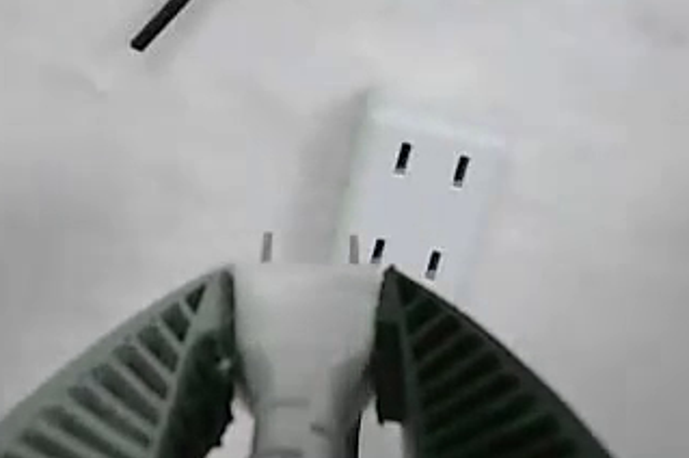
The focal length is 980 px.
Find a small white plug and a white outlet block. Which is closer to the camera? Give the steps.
Small white plug: at (303, 318), depth: about 12.9 cm
White outlet block: at (428, 173), depth: about 21.5 cm
Depths: 12.9 < 21.5
Closer to the camera: small white plug
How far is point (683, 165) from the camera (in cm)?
21.4
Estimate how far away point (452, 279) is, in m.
0.23
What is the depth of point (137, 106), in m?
0.21
